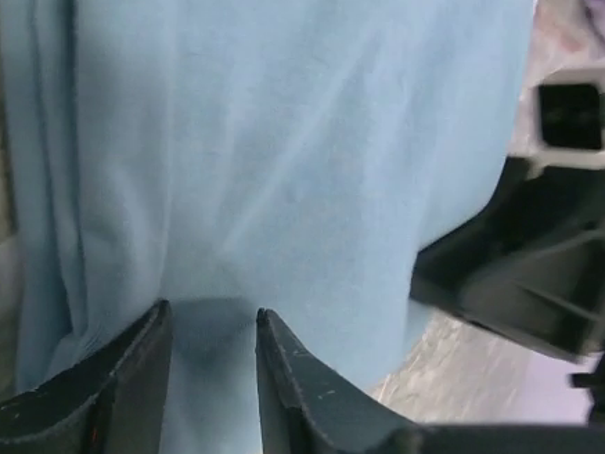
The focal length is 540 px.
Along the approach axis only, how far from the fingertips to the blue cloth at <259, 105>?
0.063 m
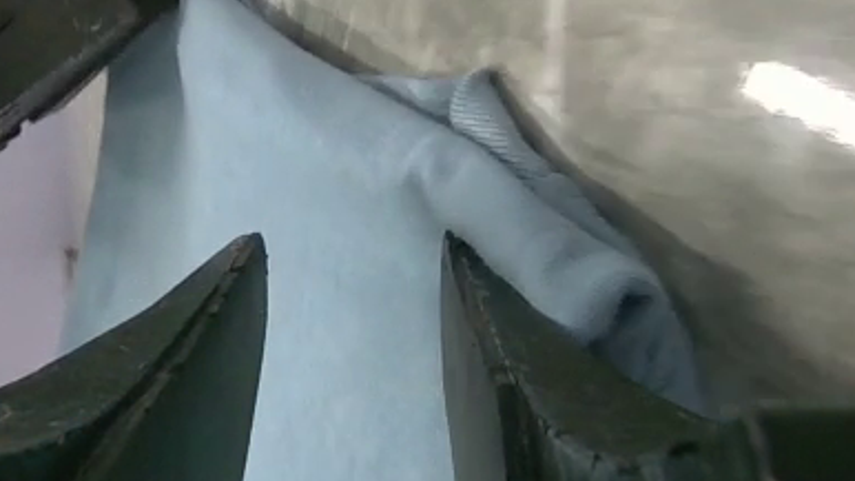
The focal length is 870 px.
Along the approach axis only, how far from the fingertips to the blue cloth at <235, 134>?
0.069 m
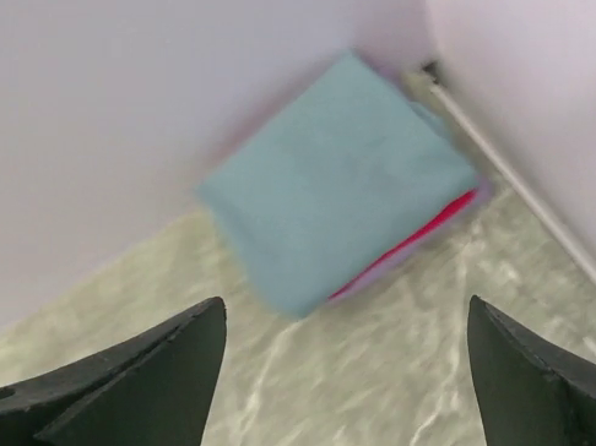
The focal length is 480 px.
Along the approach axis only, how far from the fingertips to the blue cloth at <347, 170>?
0.306 m
